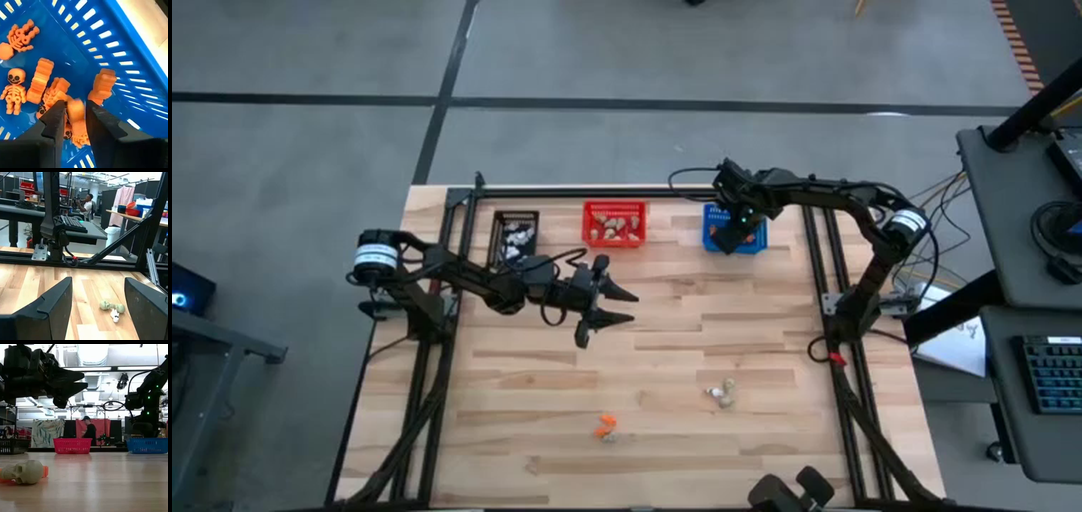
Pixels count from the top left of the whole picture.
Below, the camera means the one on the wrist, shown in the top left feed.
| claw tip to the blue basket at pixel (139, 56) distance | 5.3 centimetres |
